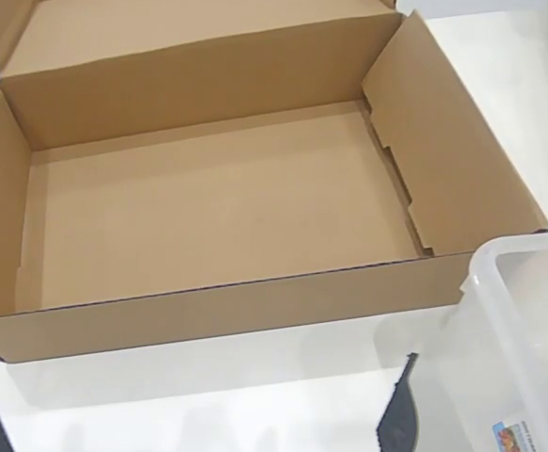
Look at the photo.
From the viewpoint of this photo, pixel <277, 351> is 11.2 in away.
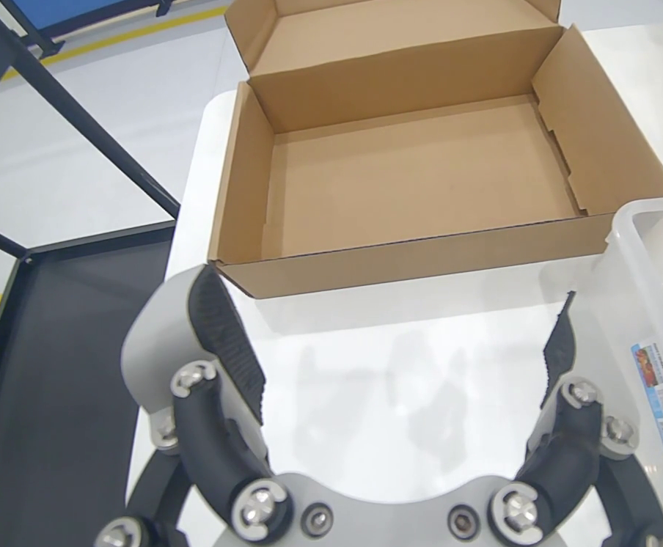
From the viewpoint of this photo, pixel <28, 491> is 17.0 in away.
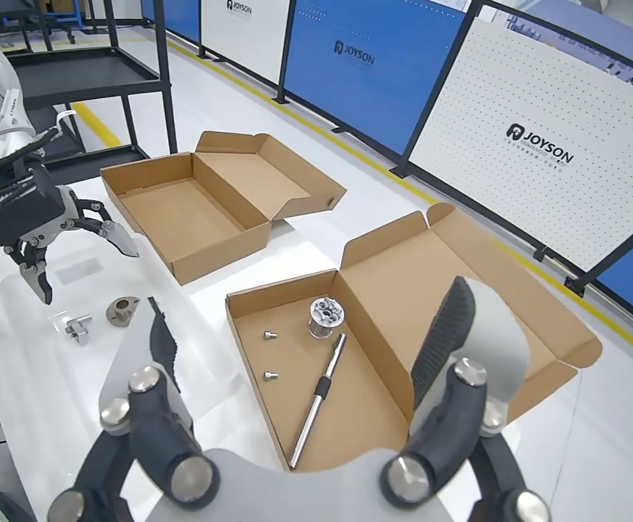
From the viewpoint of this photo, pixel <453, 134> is 73.1 in away.
